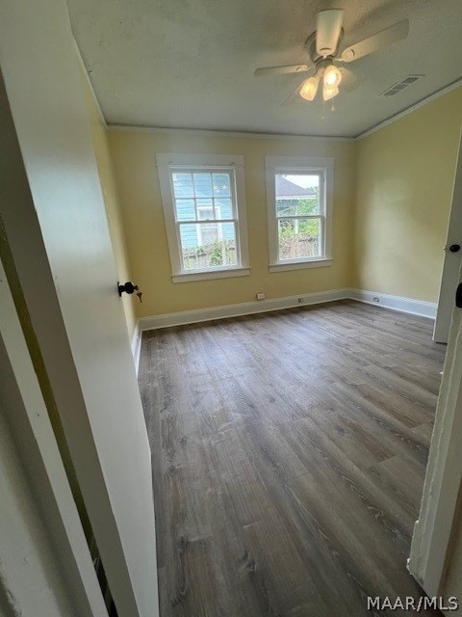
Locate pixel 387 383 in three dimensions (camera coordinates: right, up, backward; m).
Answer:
(1.21, -0.58, -1.92)

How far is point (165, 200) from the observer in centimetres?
326

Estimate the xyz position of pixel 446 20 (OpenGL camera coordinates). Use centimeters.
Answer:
(153, 204, -175)

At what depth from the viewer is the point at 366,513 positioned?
1.04m

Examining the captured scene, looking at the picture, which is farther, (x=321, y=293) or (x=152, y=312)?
(x=321, y=293)

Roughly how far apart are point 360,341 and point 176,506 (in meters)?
2.35

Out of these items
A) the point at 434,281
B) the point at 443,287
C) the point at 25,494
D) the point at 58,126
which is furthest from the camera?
the point at 434,281

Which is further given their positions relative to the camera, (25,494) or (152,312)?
(152,312)

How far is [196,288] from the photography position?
12.0ft

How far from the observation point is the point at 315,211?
13.1ft

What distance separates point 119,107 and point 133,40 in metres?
0.97

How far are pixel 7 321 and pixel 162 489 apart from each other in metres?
1.25

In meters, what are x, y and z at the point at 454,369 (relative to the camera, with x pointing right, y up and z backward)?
(0.58, -0.16, -0.64)

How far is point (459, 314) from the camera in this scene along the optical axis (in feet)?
2.07

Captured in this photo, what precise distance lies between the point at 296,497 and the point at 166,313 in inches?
113

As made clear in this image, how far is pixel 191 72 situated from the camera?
2.13 meters

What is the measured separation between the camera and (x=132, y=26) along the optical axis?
165 cm

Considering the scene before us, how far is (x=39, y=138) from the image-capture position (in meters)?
0.42

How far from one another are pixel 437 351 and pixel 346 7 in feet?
9.03

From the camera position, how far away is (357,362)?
227 cm

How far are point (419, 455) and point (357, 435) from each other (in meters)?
0.29

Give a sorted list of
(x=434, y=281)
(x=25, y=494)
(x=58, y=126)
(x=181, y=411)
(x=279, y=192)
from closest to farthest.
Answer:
(x=25, y=494), (x=58, y=126), (x=181, y=411), (x=434, y=281), (x=279, y=192)
